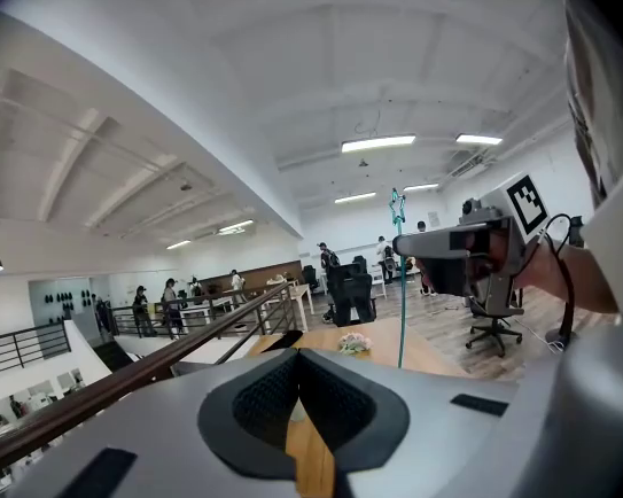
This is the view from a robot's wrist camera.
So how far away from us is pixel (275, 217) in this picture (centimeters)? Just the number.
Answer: 296
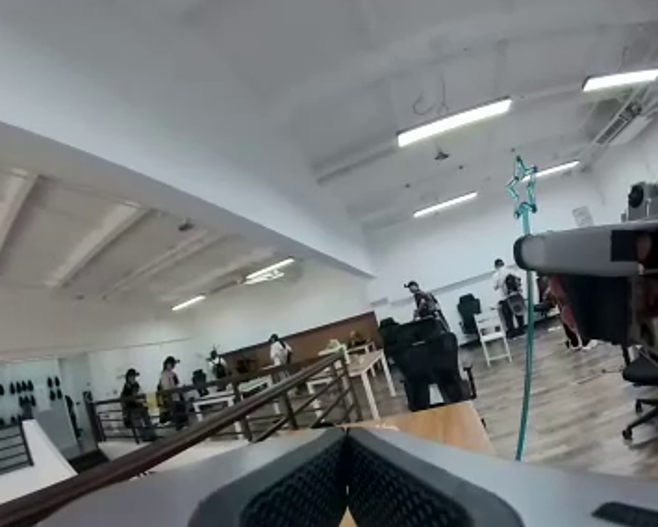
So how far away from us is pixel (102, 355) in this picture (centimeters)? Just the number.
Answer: 498
